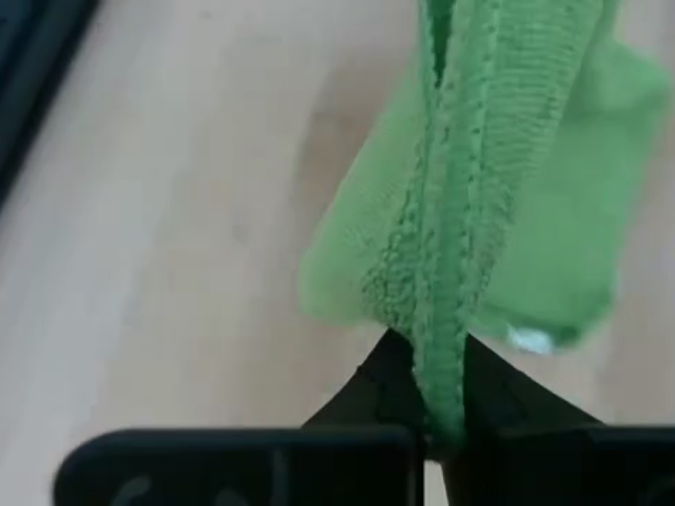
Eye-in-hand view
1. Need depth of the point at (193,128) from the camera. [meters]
0.23 meters
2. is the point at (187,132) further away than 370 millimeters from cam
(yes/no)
no
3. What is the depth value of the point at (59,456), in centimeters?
20 centimeters
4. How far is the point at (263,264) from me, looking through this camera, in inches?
9 inches
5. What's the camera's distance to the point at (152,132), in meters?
0.23 meters
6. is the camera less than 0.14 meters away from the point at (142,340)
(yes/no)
no
